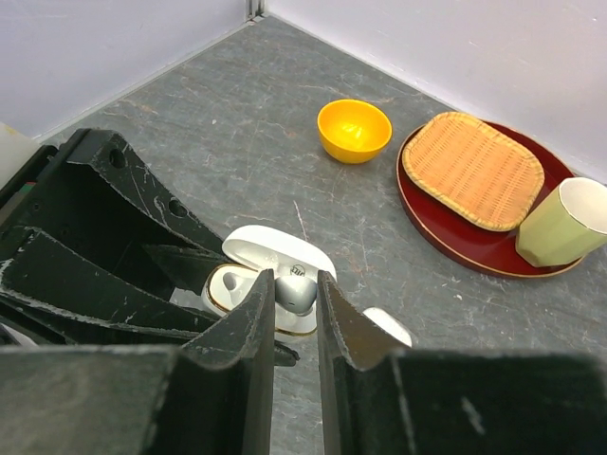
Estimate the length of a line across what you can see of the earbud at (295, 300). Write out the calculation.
True size ~ 1.6 cm
Endpoints: (295, 276), (295, 314)
Size in the image = 314 - 276 = 38 px
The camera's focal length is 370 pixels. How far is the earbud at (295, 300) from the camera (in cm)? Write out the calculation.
Depth = focal length * true size / size in the image = 370 * 1.6 / 38 = 15.6 cm
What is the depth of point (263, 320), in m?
0.096
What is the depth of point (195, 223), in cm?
17.1
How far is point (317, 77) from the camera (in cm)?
69.8
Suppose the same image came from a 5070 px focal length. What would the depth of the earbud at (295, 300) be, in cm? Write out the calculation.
Depth = focal length * true size / size in the image = 5070 * 1.6 / 38 = 213.5 cm
